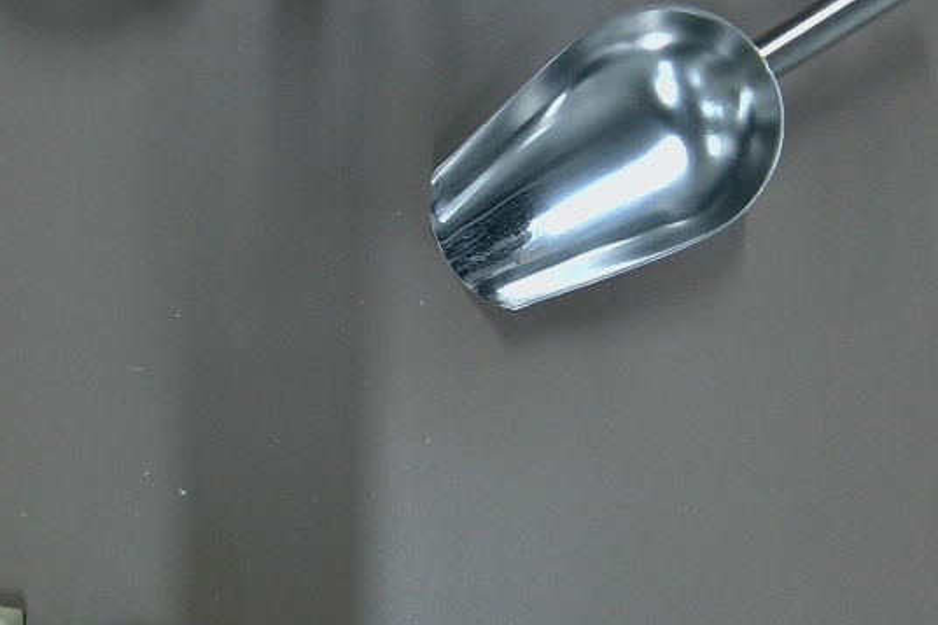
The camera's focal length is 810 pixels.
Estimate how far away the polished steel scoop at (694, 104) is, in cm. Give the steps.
Actual size ≈ 9.3 cm
Edges: (655, 7), (740, 216)
Size in the image = sqrt((740 - 655)^2 + (216 - 7)^2) = 226 px
Depth = focal length * actual size / size in the image = 810 * 9.3 / 226 = 33.3 cm
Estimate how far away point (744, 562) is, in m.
0.358
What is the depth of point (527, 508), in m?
0.367
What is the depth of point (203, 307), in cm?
38.3
